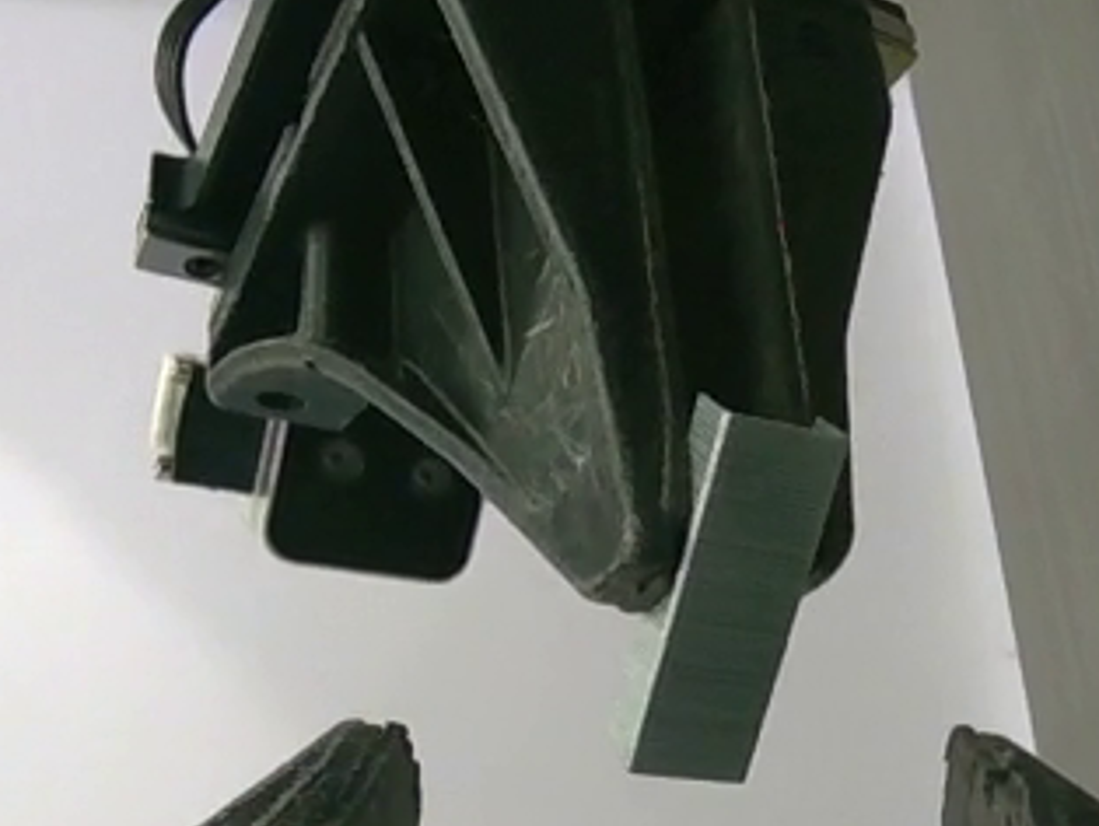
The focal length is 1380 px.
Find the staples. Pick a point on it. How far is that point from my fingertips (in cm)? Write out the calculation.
Where the fingertips would meet: at (675, 760), depth: about 14.9 cm
Staples: at (733, 596), depth: about 12.7 cm
Forward = object depth - fingertip depth = 12.7 - 14.9 = -2.2 cm
Right of the fingertips: about 0.6 cm
Down from the fingertips: about -1.8 cm
Distance = sqrt(forward^2 + right^2 + down^2) = sqrt((-2.2)^2 + 0.6^2 + (-1.8)^2) = 2.9 cm
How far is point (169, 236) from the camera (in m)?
0.213
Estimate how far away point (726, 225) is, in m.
0.149
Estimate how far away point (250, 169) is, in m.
0.204
